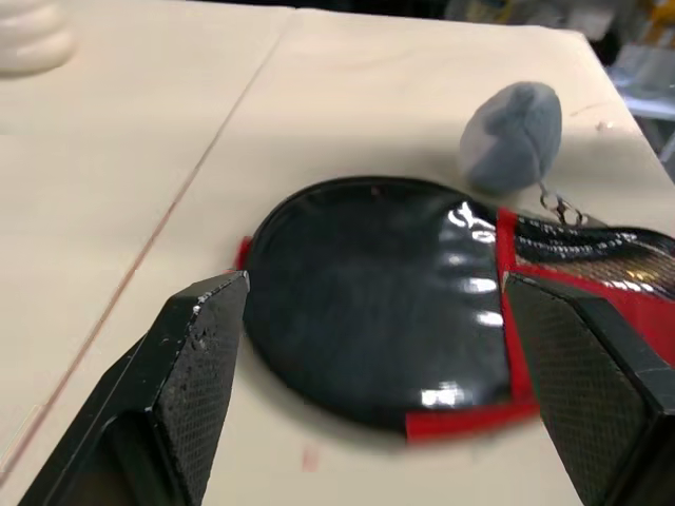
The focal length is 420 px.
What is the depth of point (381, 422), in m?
0.199
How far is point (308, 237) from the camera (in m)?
0.277
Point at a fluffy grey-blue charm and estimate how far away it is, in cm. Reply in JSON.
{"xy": [509, 144], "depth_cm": 29.0}
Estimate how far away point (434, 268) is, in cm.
26.2
